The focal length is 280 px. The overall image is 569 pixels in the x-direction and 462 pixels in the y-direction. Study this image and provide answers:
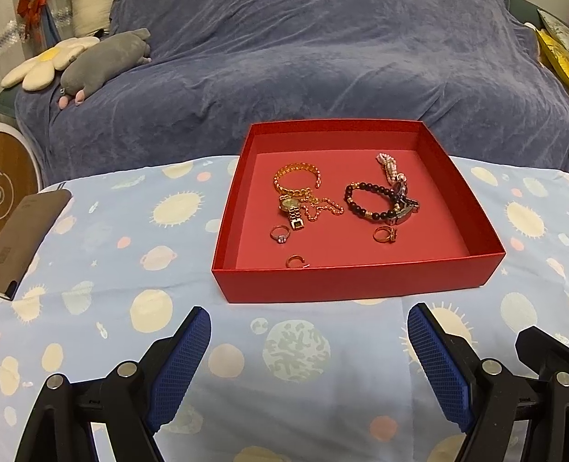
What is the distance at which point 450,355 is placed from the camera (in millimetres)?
70

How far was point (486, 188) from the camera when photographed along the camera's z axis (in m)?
0.321

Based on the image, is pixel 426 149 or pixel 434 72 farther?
pixel 434 72

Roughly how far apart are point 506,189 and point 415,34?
3.023 feet

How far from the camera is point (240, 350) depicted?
20.9 cm

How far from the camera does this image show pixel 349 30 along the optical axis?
0.874 m

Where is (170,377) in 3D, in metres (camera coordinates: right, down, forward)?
(-0.034, 0.042, 0.071)

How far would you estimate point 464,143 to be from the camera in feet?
2.362

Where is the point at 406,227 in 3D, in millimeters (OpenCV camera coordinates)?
(128, -4, 283)

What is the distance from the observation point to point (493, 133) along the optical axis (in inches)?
27.19

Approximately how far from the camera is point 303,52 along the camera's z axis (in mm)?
789

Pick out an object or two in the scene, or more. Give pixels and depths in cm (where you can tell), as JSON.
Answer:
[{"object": "gold bangle", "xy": [297, 178]}, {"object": "pink bead strand", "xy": [387, 167]}, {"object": "shallow red box", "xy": [354, 280], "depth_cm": 20.8}, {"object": "blue cover", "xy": [308, 49], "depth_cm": 82.2}, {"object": "dark bead bracelet", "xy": [366, 201]}, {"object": "brown phone-like slab", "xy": [20, 238]}]

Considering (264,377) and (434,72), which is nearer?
(264,377)

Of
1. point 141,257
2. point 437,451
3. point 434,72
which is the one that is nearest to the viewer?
point 437,451

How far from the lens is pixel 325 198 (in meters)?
0.325

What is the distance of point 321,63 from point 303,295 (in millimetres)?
732

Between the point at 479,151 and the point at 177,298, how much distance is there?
909 mm

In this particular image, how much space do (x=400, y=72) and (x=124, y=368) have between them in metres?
0.878
